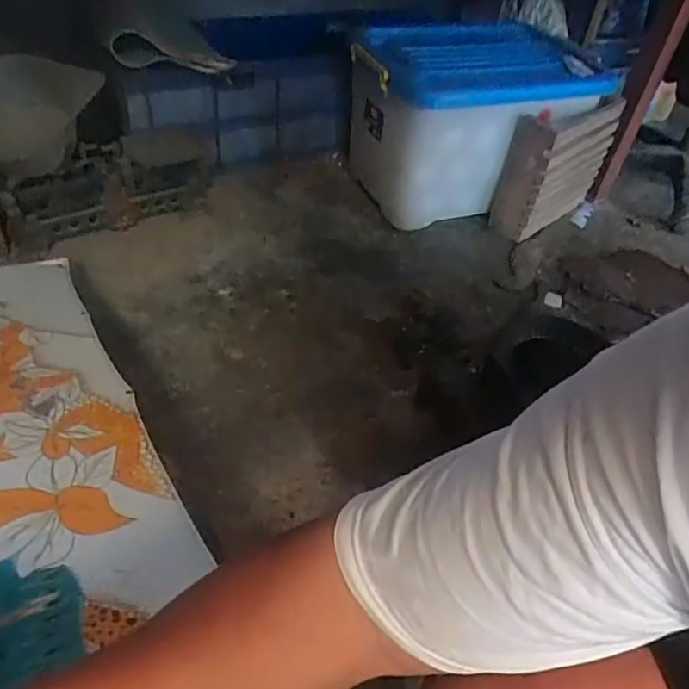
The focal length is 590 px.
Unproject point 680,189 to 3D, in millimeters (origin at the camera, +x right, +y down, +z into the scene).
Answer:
(872, -403, 1540)

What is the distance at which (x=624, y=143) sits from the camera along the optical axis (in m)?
1.476

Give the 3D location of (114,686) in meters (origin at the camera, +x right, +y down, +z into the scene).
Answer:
(-0.129, 0.192, 0.333)

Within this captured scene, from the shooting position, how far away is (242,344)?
3.742ft

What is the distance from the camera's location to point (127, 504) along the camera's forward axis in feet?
2.022

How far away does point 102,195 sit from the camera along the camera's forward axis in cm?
130.1

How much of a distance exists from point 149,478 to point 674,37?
138.2cm

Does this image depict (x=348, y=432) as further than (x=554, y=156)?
No

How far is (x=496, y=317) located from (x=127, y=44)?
945 mm

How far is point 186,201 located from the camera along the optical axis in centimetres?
136.8

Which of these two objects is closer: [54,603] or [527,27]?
[54,603]

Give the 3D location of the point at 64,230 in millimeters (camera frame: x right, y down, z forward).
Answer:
(-621, -253, 1314)

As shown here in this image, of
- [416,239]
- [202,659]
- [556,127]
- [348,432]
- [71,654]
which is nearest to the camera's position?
[202,659]

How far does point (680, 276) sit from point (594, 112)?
1.432ft

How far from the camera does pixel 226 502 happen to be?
2.938ft

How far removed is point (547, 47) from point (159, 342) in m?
1.166

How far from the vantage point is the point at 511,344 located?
3.143 feet

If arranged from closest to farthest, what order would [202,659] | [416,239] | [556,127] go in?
[202,659] → [556,127] → [416,239]

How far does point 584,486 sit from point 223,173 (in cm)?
127.4

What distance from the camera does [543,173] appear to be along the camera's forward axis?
4.208 ft

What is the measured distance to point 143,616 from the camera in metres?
0.522

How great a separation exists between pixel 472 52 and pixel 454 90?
0.136 m
